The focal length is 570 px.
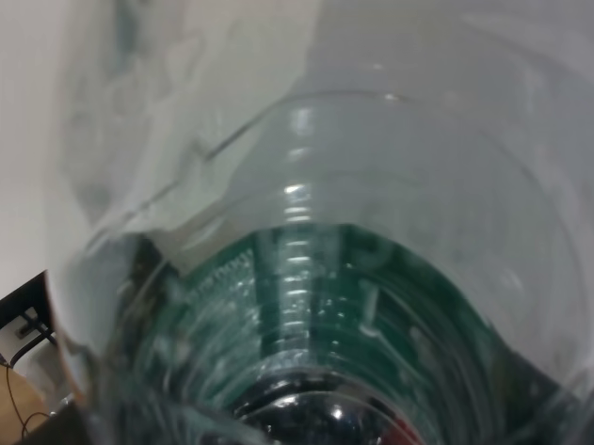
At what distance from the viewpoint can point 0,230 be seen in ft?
1.074

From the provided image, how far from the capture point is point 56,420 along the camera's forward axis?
0.279 ft

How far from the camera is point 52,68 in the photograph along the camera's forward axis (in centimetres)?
25.1

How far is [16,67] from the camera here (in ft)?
0.785

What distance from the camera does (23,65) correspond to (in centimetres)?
24.1

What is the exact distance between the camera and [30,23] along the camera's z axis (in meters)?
0.227

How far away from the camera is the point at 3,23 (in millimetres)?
218
